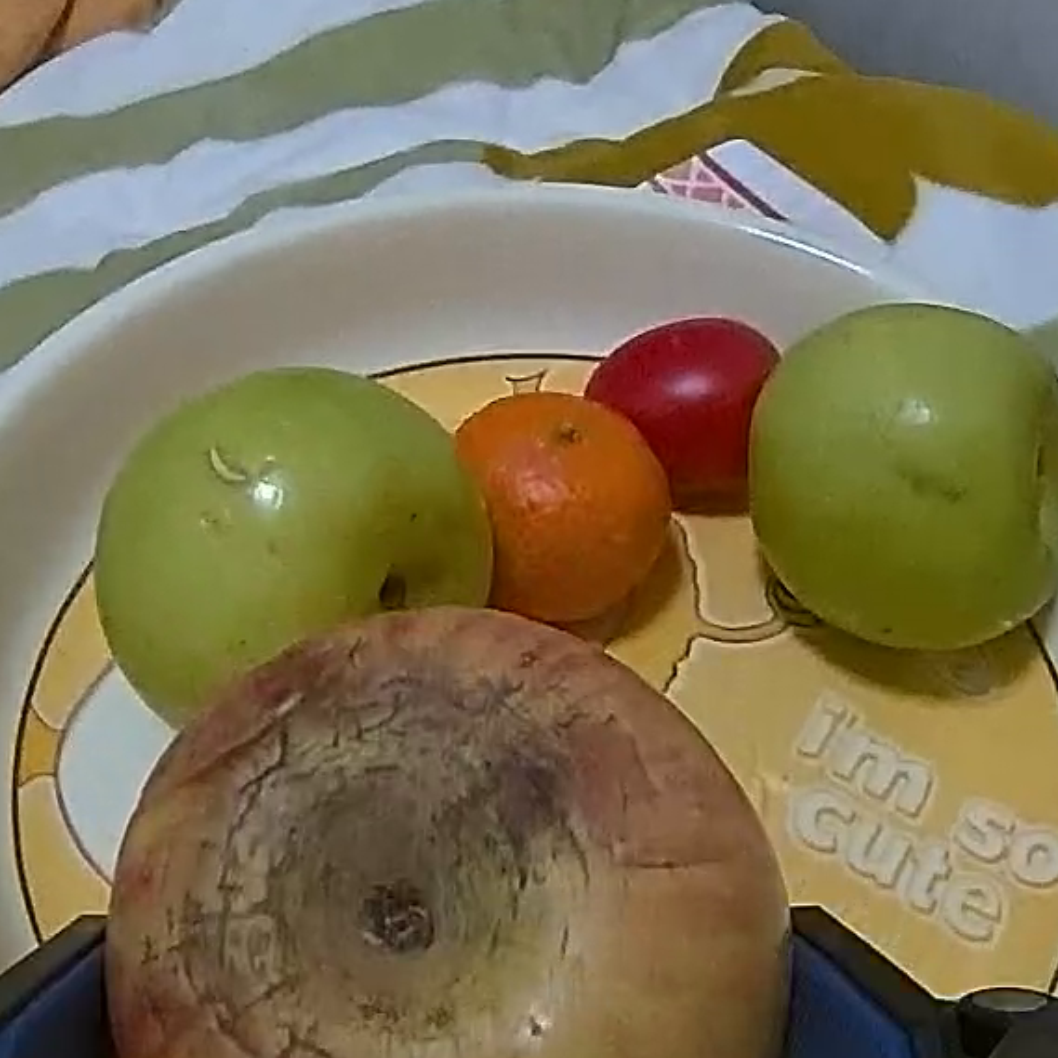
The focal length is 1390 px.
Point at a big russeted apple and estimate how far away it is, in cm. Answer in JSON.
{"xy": [443, 945], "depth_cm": 11.9}
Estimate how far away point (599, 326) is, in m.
0.249
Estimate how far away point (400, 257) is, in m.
0.244
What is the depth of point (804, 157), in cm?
45.5
